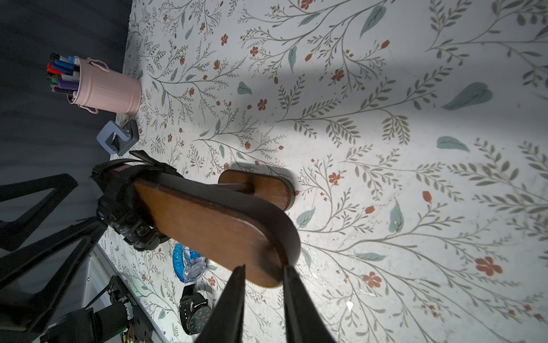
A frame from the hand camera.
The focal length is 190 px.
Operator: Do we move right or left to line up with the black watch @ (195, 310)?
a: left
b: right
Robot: a
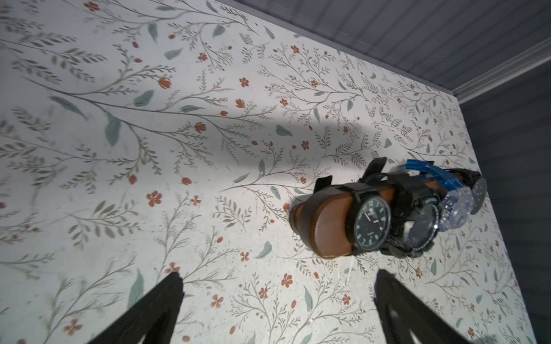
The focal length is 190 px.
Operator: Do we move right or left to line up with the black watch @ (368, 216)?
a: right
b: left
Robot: a
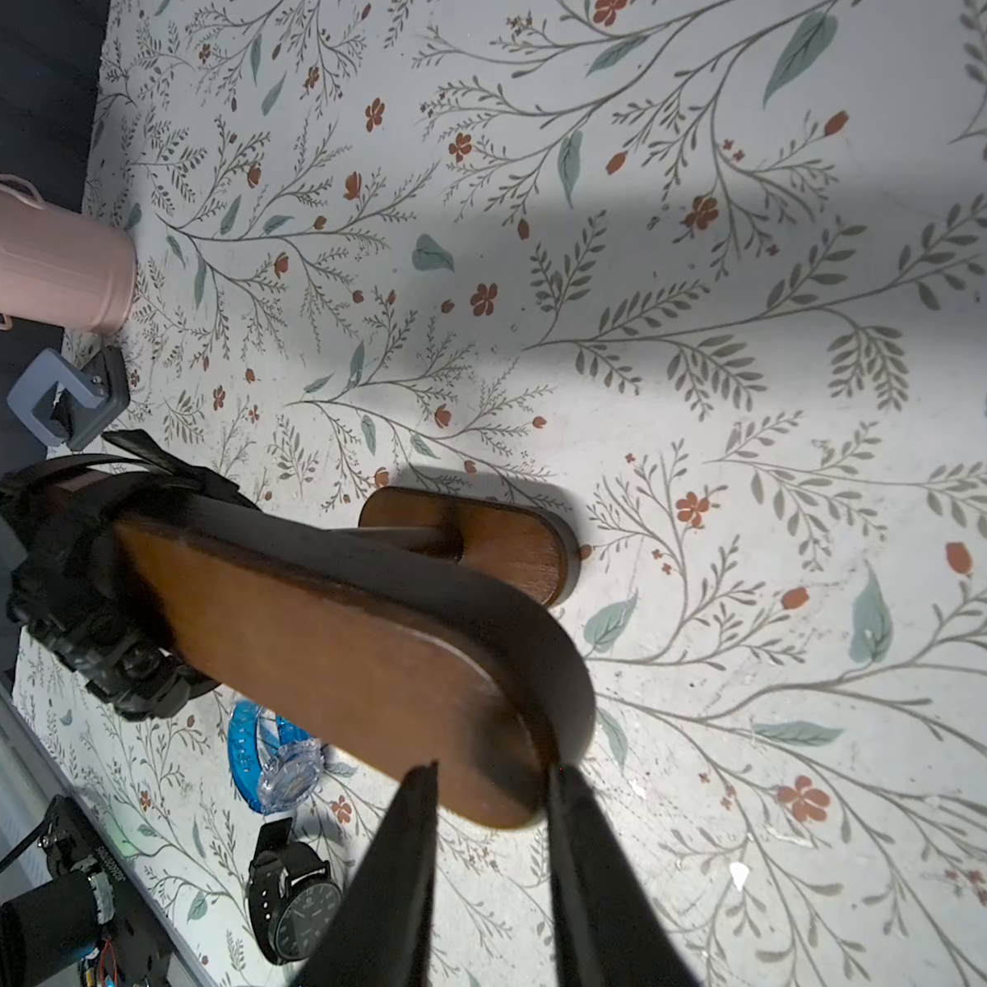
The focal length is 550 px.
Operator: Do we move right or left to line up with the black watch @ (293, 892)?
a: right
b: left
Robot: b
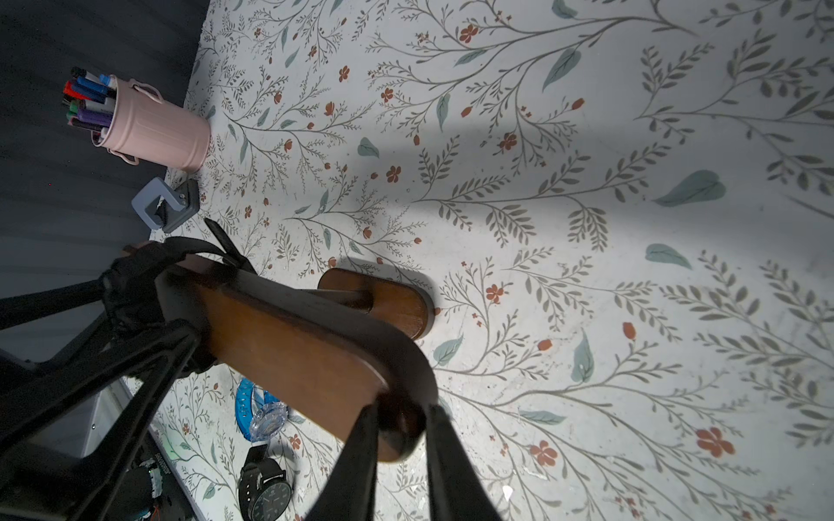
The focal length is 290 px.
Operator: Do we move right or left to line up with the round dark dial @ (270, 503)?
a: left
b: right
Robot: a
